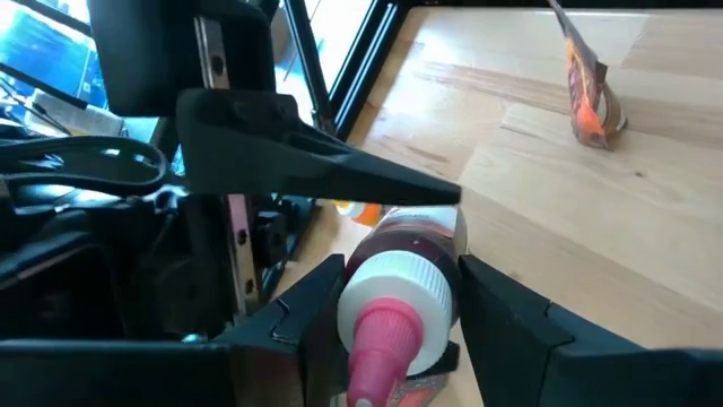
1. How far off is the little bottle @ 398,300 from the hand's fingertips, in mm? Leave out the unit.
29
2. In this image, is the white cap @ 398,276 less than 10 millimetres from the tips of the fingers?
No
